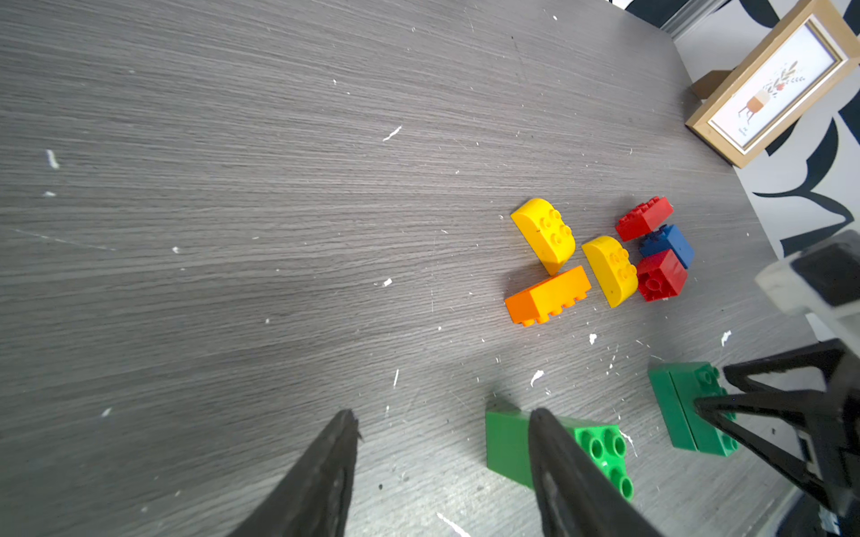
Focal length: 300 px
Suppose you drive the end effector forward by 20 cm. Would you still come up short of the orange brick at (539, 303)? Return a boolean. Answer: false
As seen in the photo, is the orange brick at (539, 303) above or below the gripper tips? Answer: above
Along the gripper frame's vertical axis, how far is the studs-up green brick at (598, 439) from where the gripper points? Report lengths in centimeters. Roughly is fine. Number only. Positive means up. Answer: -5
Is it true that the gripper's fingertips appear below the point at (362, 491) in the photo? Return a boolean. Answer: false
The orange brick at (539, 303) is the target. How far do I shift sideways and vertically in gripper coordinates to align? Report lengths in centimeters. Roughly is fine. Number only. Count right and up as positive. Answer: [+7, -4]
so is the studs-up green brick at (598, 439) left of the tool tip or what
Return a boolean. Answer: false
